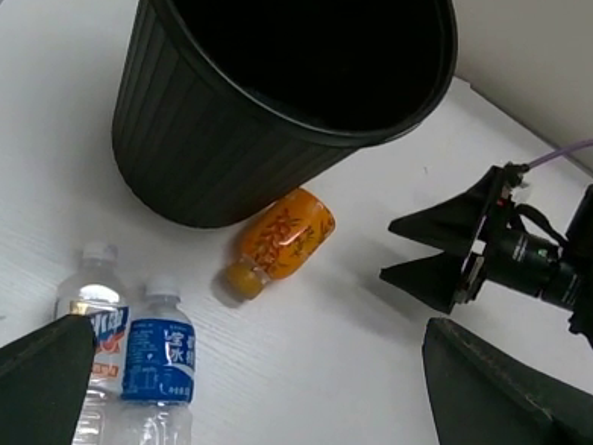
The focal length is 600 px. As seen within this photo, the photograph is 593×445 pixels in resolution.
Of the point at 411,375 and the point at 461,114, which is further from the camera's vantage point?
the point at 461,114

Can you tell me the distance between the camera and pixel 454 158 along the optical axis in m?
0.814

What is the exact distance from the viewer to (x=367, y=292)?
2.231 ft

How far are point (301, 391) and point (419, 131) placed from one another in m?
0.384

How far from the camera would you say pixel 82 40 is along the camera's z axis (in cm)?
62.1

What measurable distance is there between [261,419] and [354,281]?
0.190m

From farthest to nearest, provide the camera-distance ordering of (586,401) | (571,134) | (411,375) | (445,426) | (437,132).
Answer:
(571,134), (437,132), (411,375), (445,426), (586,401)

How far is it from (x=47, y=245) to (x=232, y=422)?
9.50 inches

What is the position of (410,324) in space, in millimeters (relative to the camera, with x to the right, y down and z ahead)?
(132, 119, 693)

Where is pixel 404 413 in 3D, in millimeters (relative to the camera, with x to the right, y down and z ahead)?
(119, 212, 651)

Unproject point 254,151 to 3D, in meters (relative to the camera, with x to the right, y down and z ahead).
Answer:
(-0.030, -0.049, 0.419)

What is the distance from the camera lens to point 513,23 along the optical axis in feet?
2.545

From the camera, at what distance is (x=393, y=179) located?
29.55 inches

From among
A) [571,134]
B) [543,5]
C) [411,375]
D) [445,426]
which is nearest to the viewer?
[445,426]

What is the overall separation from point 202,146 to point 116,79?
9.52 inches

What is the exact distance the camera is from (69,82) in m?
0.599

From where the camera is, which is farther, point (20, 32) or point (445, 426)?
point (20, 32)

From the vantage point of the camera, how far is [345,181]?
71.6cm

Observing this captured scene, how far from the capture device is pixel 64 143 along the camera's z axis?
57.7 cm

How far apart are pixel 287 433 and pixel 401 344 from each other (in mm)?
175

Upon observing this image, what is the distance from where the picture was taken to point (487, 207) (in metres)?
0.561

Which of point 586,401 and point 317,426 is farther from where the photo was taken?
point 317,426

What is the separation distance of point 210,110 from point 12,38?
317 millimetres
